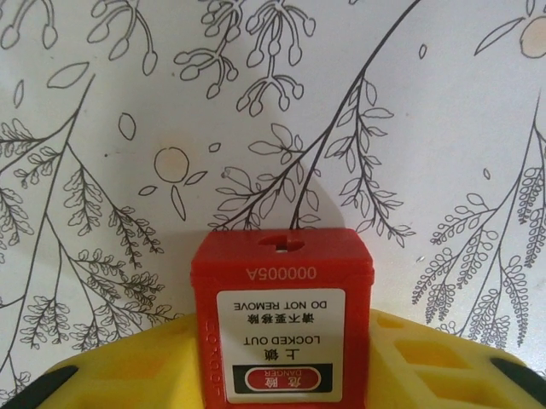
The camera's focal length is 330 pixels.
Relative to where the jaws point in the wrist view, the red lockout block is 23 mm up.
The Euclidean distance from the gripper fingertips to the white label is 20 mm.
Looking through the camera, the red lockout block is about 71 mm away.
